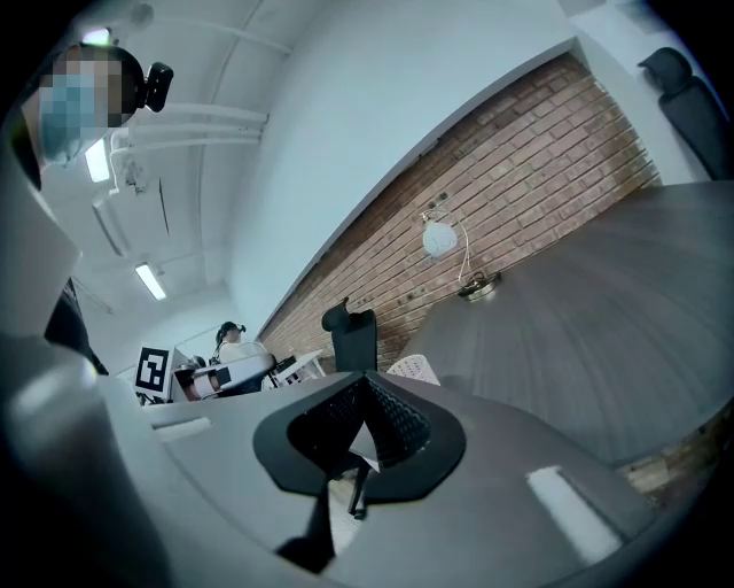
<question>What's the front-to-back distance from the surface at x=264, y=373 to the surface at x=502, y=149, relative to the camera (cm)? Just the number.</question>
<answer>27.9</answer>
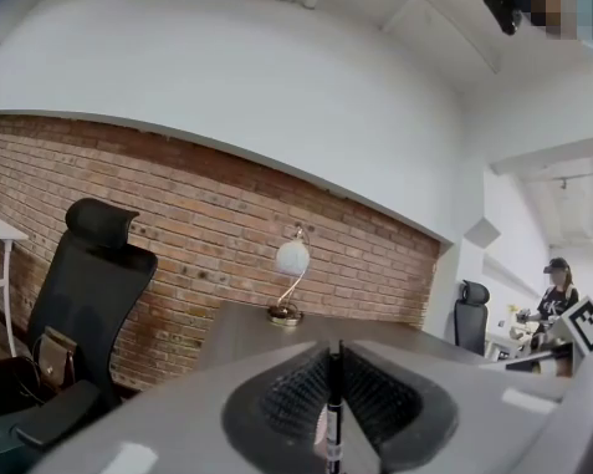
<question>What's the front-to-back distance from the surface at x=184, y=181 to the surface at x=366, y=266, relative to the camera (cm)? Just the number.</question>
<answer>19.0</answer>
